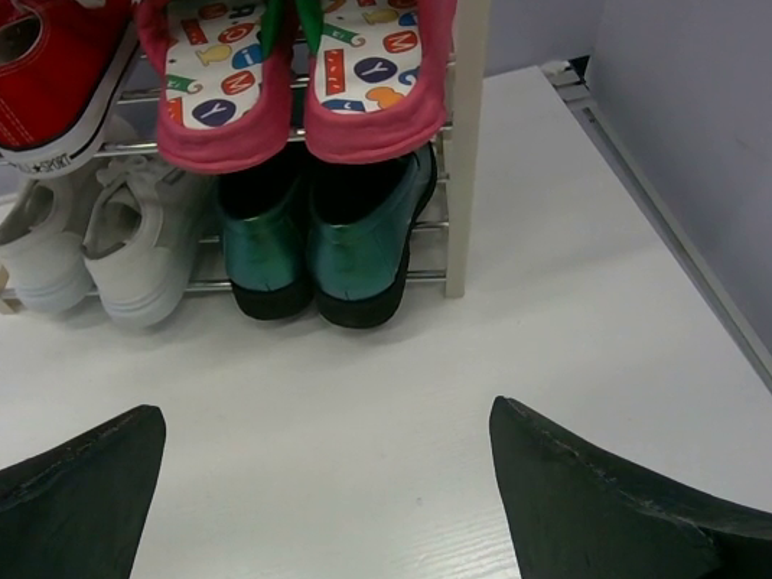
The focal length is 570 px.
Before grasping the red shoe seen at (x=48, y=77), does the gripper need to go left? Yes
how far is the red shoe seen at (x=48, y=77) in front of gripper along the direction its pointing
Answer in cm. 26.6cm
